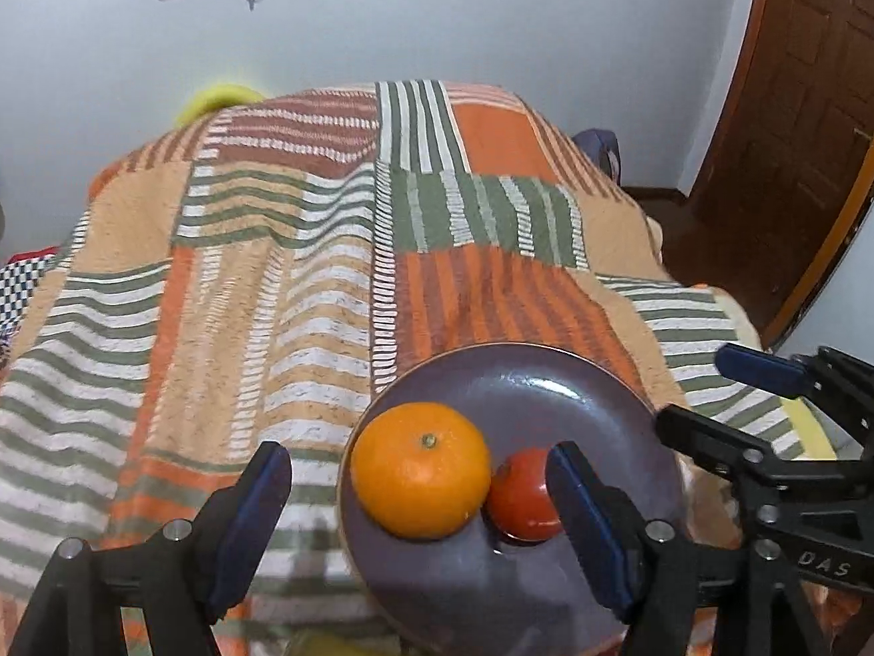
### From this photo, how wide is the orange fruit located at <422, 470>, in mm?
64

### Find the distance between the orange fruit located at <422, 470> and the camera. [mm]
171

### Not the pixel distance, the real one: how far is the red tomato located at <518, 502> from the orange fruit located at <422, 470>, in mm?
47

